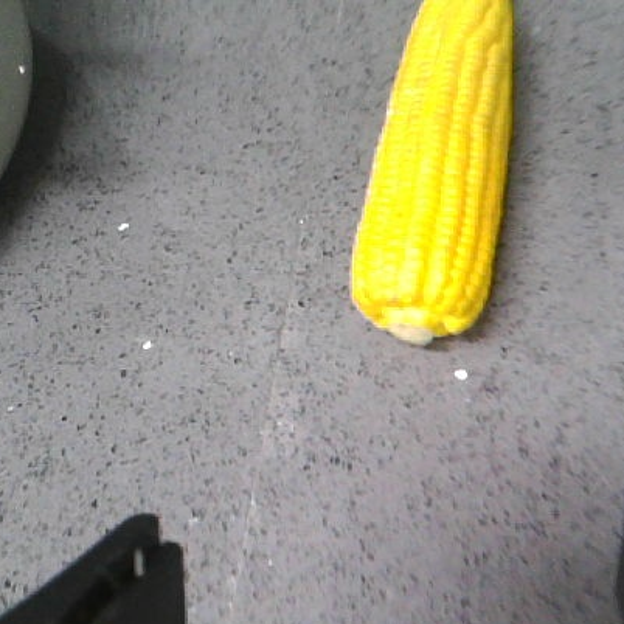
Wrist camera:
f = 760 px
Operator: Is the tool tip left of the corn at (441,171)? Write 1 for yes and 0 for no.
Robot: 1
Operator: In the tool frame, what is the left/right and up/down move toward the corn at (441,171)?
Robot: right by 1.7 cm, then up by 3.6 cm
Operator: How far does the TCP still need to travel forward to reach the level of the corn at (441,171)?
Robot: 18.2 cm
